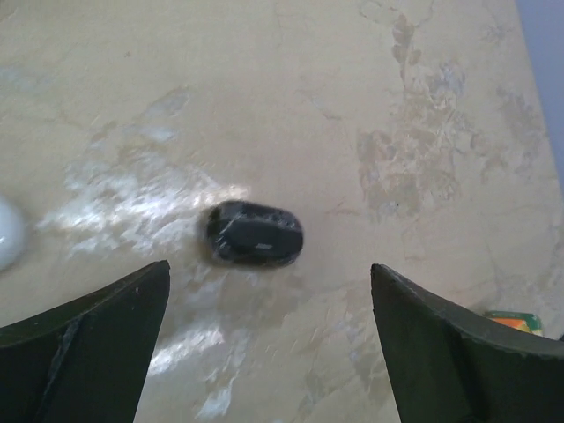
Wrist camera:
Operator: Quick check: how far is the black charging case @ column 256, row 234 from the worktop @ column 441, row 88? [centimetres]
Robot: 29.0
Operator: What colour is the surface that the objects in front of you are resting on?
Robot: The surface is beige.
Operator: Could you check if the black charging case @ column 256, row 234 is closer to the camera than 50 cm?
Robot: Yes.
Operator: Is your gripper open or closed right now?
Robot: Open
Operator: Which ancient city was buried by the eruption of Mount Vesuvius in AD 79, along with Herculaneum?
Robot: Pompeii
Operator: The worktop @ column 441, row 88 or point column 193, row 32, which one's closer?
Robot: point column 193, row 32
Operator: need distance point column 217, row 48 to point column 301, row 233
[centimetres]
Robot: 14.2
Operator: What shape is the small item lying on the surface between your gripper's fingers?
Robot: A rounded oblong
